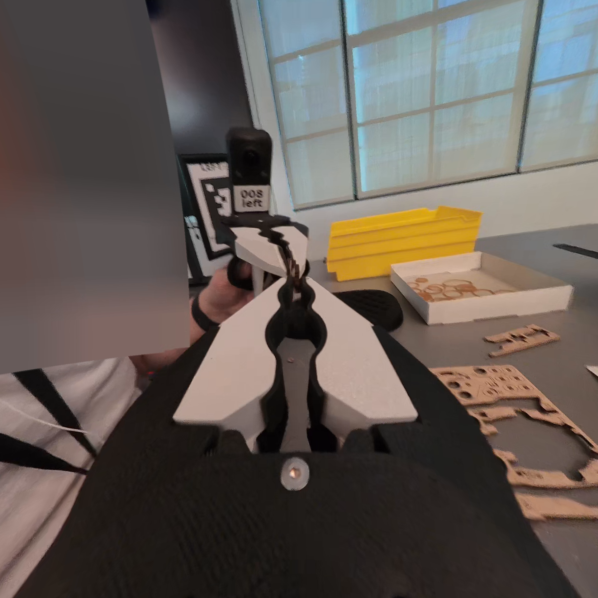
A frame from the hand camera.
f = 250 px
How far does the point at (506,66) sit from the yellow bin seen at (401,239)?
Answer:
9.9 feet
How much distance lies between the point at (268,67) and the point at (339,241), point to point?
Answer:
9.3 feet
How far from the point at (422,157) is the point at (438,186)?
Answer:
1.1 feet
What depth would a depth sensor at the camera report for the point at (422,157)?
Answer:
8.3 feet
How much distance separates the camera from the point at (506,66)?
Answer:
7.2 feet
